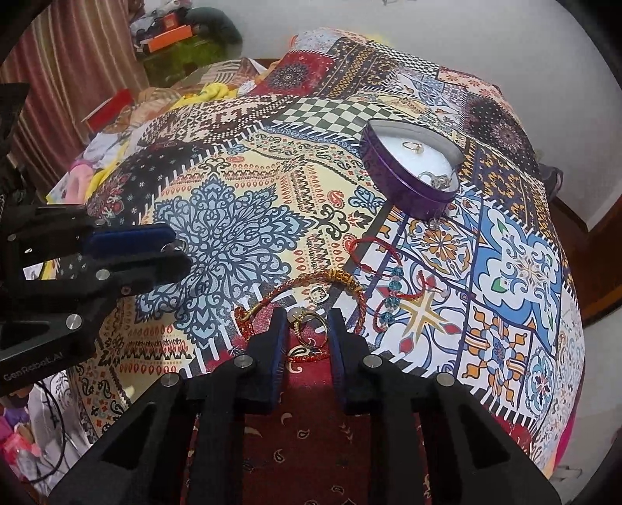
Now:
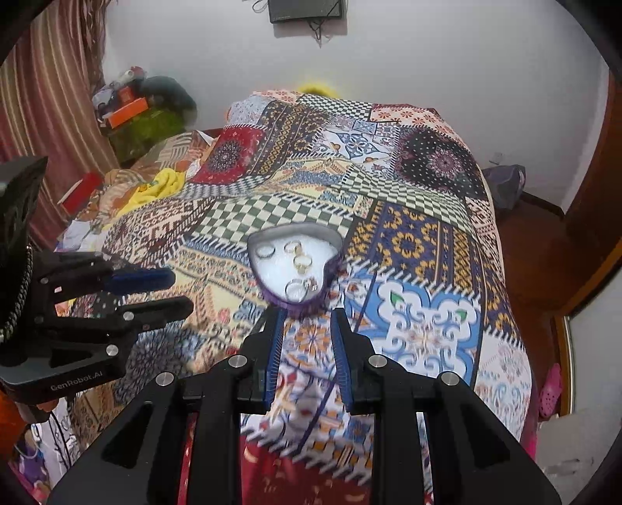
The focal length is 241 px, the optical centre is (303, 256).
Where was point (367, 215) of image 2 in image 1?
[464, 147]
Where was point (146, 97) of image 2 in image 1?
[191, 25]
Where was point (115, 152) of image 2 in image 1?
[149, 78]
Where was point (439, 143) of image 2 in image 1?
[503, 117]
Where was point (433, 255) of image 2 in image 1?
[521, 201]
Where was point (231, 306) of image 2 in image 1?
[344, 189]
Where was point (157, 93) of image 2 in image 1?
[203, 22]
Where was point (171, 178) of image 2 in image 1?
[222, 90]
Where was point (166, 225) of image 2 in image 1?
[237, 111]
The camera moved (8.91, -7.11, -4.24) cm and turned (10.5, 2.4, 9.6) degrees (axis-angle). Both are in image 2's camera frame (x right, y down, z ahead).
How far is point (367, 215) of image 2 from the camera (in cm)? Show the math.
Match in image 1: (464, 147)
Lens distortion: too large to triangulate
Depth ≈ 30.6 cm
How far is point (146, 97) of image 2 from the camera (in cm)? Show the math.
Match in image 1: (191, 25)
Lens distortion: too large to triangulate
Depth ≈ 104.3 cm
